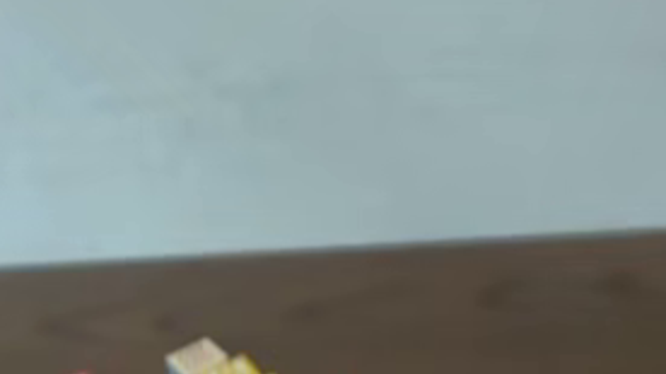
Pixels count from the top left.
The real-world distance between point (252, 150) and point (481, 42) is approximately 199 millimeters.
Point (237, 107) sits 630 millimeters from the camera.
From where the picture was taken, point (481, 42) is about 584 millimeters away.
